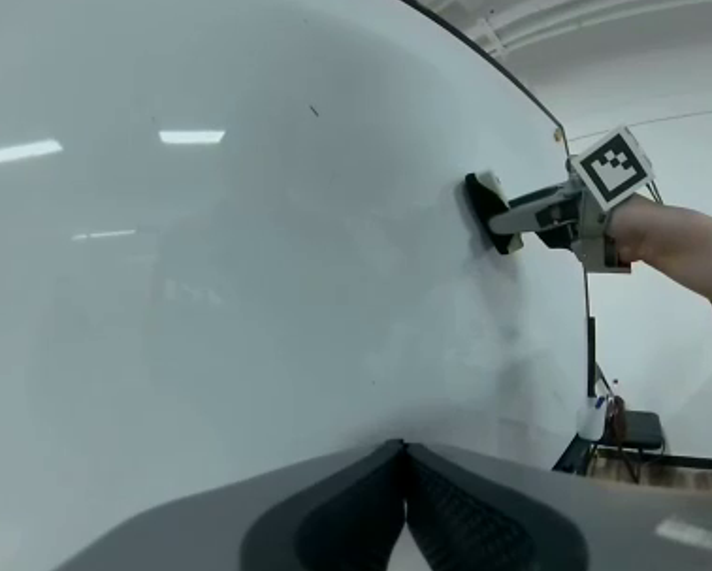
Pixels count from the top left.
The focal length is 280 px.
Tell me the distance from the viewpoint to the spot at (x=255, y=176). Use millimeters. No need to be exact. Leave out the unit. 211
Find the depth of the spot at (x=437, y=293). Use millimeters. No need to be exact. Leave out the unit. 309
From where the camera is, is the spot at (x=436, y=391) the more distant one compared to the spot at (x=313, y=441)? yes
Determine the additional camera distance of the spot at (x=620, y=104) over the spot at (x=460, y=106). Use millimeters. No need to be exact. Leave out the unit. 838
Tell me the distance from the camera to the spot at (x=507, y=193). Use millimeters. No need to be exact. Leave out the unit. 422
